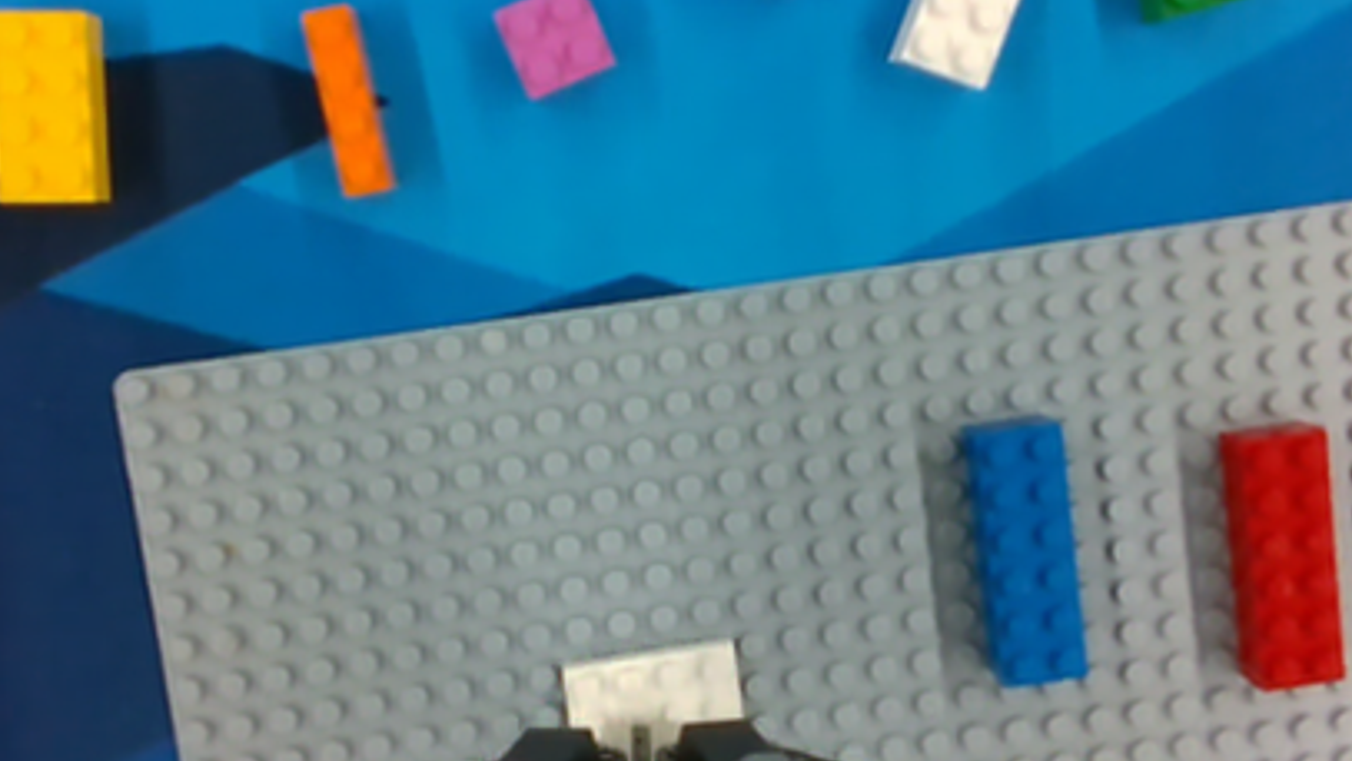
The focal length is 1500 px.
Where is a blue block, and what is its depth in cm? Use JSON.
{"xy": [1011, 450], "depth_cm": 27.0}
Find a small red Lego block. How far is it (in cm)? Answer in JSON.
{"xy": [1277, 460], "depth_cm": 27.4}
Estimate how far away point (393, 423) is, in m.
0.277
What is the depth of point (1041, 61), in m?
0.275
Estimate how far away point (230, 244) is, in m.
0.272
